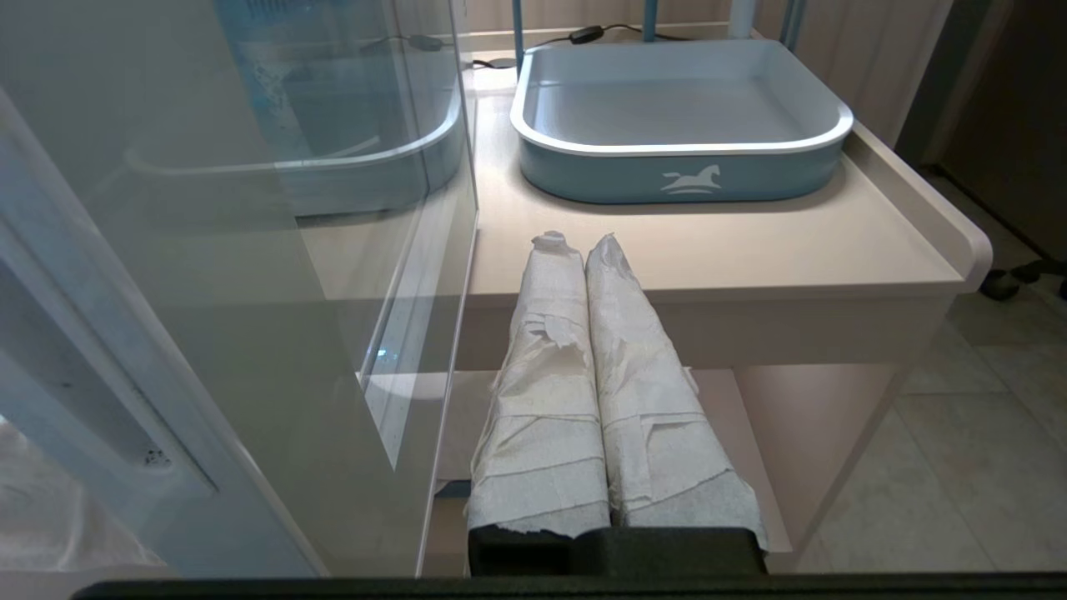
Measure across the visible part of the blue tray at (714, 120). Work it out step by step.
True size ~ 33.4 cm
Edges: (514, 125), (852, 117)
Apparent size = sqrt((852 - 514)**2 + (125 - 117)**2) = 338 px
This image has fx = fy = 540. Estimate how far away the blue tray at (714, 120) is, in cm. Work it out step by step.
Depth = focal length * true size / apparent size = 540 * 33.4 / 338 = 53.4 cm
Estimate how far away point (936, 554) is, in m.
1.13
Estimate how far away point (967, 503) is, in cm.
120.6
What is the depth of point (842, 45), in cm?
95.7
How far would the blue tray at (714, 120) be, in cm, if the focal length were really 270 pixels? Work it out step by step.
Depth = focal length * true size / apparent size = 270 * 33.4 / 338 = 26.7 cm
